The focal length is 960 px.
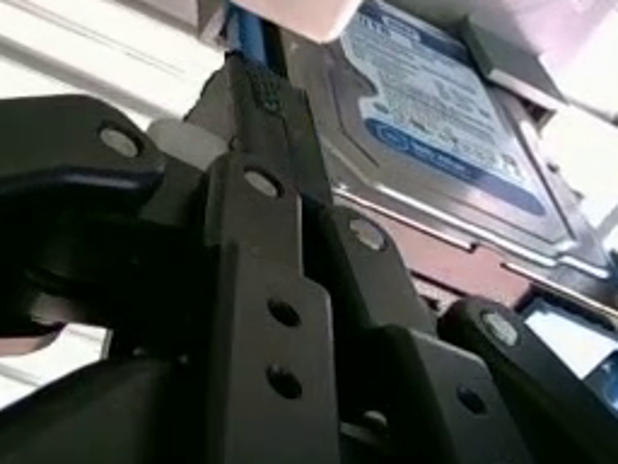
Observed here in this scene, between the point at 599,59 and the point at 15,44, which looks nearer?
the point at 15,44

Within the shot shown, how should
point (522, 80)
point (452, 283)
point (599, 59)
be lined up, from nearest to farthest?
point (452, 283)
point (522, 80)
point (599, 59)

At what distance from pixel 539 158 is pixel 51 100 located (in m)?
0.211

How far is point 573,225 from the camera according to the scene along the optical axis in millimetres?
272

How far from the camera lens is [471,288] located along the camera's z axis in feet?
0.786

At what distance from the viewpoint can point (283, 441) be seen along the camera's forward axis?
0.265 feet

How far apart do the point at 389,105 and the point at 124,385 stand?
0.191 meters

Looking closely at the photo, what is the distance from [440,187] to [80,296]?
145mm

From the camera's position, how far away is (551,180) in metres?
0.290

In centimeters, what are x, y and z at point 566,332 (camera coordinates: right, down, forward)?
(6.2, 2.4, 24.4)

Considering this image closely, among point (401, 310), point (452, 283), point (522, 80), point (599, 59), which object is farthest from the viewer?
point (599, 59)

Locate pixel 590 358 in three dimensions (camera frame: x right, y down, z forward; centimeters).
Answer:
(6.9, 3.1, 25.0)

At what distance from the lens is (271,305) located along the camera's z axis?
0.099 meters

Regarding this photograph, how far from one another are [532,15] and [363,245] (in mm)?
253

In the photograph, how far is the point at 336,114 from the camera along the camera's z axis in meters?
0.244

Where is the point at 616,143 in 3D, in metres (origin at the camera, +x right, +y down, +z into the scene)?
(0.124, -0.037, 0.407)

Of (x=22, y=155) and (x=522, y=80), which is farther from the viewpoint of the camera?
(x=522, y=80)

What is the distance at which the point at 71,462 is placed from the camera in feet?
0.251

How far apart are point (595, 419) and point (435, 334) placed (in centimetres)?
2.0

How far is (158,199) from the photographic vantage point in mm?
118

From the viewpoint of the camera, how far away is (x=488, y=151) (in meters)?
0.280

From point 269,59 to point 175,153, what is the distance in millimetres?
137

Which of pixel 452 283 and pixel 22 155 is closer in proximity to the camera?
pixel 22 155
